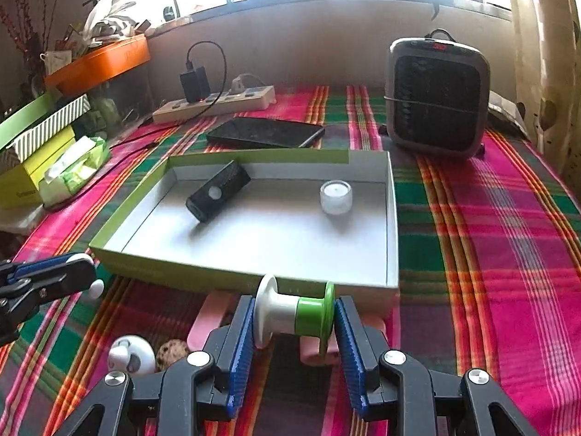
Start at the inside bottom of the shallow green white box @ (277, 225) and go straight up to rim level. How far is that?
35 mm.
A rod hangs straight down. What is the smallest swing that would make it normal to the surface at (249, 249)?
1 degree.
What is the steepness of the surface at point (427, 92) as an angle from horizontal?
83 degrees.
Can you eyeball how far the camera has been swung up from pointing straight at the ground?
49 degrees.
